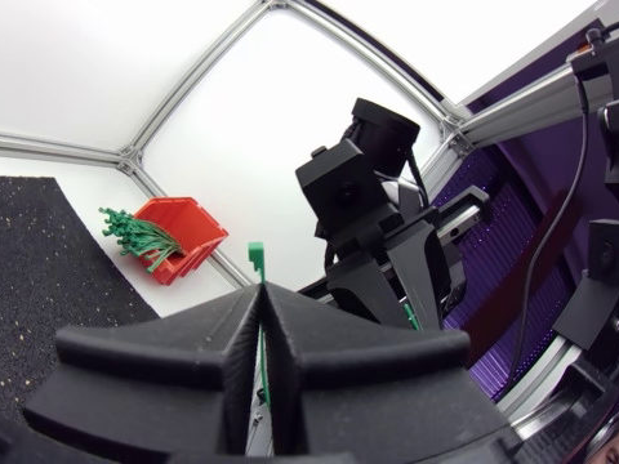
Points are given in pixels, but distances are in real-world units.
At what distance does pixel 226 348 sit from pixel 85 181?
29.49 inches

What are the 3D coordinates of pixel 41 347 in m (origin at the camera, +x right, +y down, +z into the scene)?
(-0.301, 0.147, 0.213)

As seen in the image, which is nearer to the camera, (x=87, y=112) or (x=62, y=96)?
(x=62, y=96)

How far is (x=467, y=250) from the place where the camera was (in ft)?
8.18

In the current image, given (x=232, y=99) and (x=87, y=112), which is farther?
(x=232, y=99)

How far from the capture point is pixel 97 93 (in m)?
0.51

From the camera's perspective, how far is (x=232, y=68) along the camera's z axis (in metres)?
0.77

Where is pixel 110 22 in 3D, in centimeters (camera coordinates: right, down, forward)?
(-39.4, -43.5, 38.1)

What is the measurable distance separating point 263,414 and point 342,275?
377 millimetres

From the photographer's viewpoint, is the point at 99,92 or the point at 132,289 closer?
the point at 132,289

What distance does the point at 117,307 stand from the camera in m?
0.38

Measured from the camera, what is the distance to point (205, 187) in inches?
32.20

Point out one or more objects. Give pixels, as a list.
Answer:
- tie (255,258)
- red box (177,232)

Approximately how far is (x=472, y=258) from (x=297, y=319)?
2.92 m

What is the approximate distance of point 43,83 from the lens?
344mm

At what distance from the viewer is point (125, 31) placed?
0.44m

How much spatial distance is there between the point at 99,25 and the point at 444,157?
0.91m

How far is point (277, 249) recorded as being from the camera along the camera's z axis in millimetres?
834
